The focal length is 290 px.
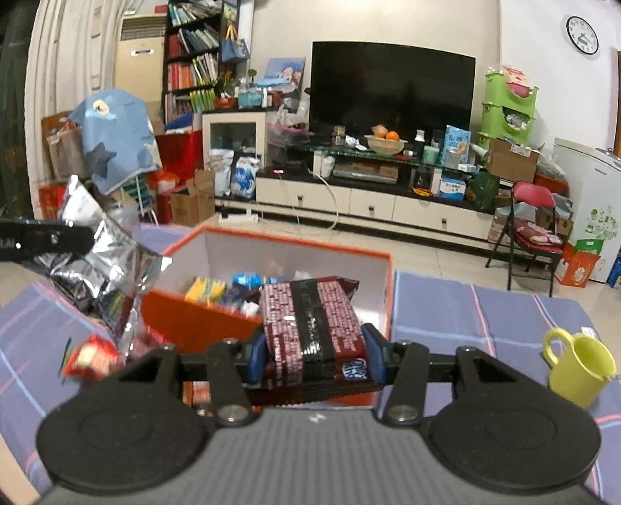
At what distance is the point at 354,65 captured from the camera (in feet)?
4.863

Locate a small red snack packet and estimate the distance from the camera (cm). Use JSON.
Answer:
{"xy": [91, 359], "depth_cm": 23.7}

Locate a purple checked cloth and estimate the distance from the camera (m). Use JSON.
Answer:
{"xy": [466, 311], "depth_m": 0.432}

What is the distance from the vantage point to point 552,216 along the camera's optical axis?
1205 mm

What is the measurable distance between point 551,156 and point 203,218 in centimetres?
242.7

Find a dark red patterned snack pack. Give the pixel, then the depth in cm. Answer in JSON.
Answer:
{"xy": [311, 319], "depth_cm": 12.8}

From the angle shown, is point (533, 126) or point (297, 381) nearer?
point (297, 381)

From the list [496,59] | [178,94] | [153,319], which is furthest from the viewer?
[178,94]

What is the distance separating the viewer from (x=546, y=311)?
1.396 feet

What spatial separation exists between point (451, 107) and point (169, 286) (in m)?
1.725

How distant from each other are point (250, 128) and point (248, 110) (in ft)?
0.404

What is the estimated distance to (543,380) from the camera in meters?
0.291

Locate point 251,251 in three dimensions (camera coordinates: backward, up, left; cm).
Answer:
(-41.8, 1.1, 9.9)

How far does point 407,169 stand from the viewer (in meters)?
1.585

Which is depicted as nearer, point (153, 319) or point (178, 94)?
point (153, 319)

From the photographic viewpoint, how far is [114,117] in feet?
3.789

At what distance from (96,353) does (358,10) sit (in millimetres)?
2383

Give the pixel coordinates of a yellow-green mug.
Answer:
[578,369]

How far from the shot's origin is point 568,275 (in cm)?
124.5

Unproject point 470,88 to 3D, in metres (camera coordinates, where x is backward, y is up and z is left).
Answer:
(-1.324, 1.002, -0.893)

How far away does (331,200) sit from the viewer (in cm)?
157.7
